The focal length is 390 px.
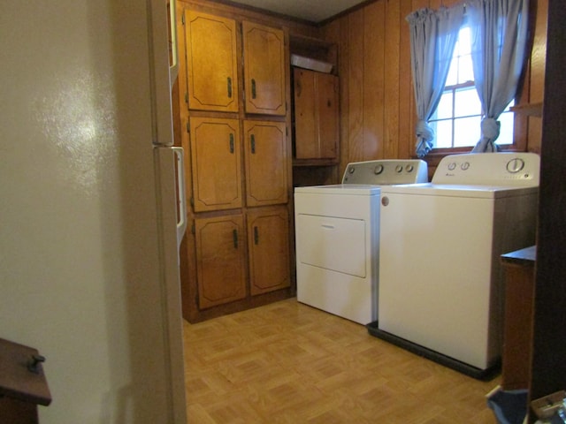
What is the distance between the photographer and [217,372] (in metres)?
2.02

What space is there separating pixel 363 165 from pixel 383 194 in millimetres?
808

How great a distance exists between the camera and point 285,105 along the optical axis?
3.00m

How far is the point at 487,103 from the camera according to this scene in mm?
2348

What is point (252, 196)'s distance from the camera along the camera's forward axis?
2.89m

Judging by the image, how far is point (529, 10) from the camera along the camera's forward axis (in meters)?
2.16

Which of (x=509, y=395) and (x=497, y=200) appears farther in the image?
(x=497, y=200)

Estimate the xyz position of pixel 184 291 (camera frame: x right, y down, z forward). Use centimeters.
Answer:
(-69, 56, 272)

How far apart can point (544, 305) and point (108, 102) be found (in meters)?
0.97

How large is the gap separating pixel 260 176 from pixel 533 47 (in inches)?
73.5

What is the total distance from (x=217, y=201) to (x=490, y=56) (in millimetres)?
1950

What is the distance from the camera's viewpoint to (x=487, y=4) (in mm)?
2312

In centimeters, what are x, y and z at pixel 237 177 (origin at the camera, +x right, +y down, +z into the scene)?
(-33, -25, 279)

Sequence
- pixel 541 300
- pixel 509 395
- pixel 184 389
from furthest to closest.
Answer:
pixel 509 395 > pixel 184 389 > pixel 541 300

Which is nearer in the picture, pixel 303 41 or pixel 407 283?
pixel 407 283

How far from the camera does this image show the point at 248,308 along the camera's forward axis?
294cm

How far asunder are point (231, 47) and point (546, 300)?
98.0 inches

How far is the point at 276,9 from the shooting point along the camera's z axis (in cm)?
322

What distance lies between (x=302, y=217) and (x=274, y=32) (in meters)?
1.40

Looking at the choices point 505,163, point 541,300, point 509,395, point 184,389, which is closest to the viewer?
point 541,300

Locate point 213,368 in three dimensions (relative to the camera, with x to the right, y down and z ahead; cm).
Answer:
(-37, 84, 206)

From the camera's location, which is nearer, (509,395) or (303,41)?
(509,395)

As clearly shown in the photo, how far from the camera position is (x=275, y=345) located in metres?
2.31
